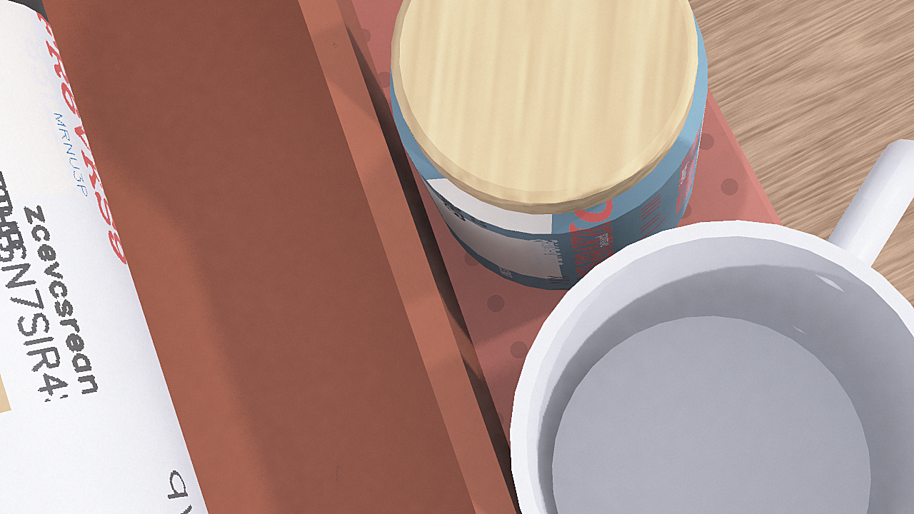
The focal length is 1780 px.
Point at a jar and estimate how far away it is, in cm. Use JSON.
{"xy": [550, 125], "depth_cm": 34.9}
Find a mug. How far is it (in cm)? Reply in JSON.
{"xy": [728, 373], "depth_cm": 43.3}
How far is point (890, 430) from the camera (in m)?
0.39
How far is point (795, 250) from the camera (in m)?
0.34
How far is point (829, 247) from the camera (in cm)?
33.0
